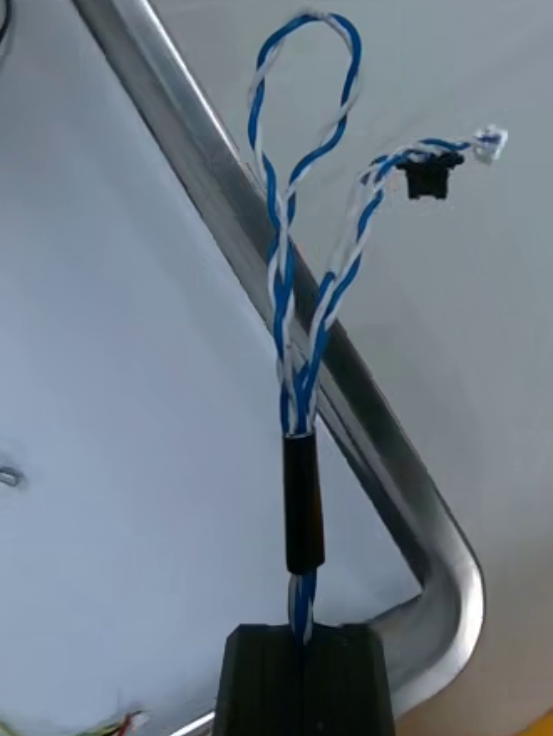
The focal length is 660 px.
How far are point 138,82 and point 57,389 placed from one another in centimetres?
11.8

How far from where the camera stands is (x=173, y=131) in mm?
235

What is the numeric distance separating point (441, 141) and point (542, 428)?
12.1cm

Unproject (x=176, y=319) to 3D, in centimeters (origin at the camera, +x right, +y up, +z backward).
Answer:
(-3.8, 1.9, -25.4)

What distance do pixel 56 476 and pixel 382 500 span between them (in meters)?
0.126

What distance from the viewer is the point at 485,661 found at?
0.272m

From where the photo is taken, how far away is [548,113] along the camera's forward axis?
24.9 cm

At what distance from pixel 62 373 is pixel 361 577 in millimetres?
140

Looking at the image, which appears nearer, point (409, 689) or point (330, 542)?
point (409, 689)

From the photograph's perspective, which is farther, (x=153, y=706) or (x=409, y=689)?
(x=153, y=706)

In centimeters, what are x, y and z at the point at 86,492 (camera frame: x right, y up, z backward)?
(-7.3, -4.7, -26.1)

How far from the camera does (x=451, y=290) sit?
0.257m

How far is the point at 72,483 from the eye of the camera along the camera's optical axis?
0.260m

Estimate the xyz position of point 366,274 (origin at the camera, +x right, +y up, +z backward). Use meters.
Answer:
(0.035, 0.037, -0.256)

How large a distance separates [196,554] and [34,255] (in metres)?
0.130

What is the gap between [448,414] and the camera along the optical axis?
0.262m

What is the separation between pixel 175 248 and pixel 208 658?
0.160m

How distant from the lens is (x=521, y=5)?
244 mm

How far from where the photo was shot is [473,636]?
237 millimetres

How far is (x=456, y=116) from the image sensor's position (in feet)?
0.817

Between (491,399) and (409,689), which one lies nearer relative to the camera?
(409,689)
